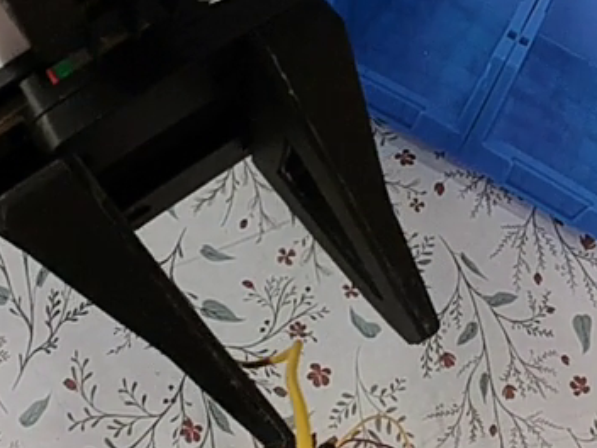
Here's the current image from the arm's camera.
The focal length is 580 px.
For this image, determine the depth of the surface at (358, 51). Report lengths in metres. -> Approx. 0.530 m.
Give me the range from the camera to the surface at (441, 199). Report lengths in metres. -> Approx. 0.465 m.
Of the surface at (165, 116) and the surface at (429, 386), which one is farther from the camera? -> The surface at (429, 386).
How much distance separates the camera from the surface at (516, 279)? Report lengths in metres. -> Approx. 0.436 m.
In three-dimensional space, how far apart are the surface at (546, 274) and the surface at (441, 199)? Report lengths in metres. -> Approx. 0.107 m.
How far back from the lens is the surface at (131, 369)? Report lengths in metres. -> Approx. 0.386 m.
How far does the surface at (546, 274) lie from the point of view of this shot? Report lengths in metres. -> Approx. 0.440 m.
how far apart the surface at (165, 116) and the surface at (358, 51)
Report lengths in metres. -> Approx. 0.437 m.
